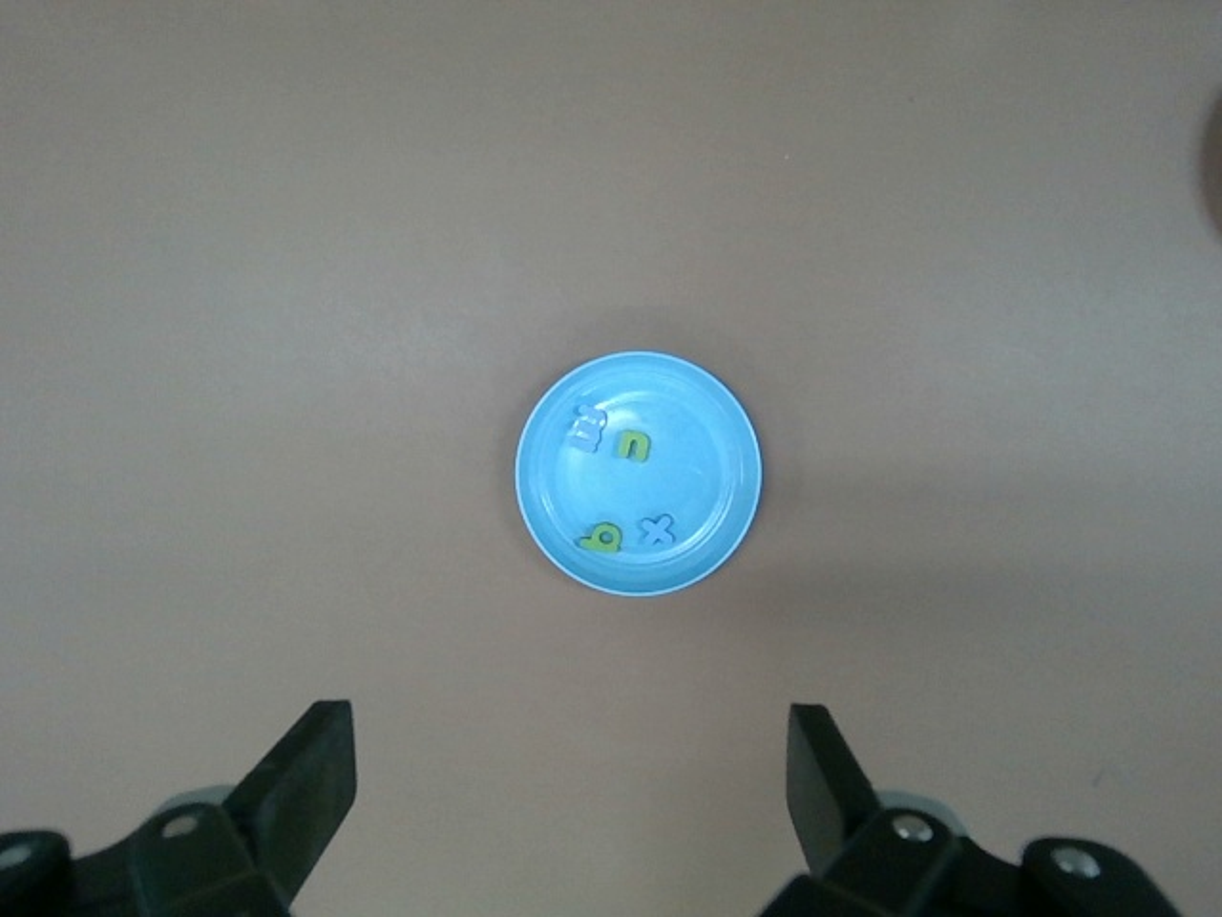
Exceeds 450 mm in width: the blue plate at (638, 449)? (yes/no)
no

Find the depth of the blue plate at (638, 449). Roughly is fine.
620 mm

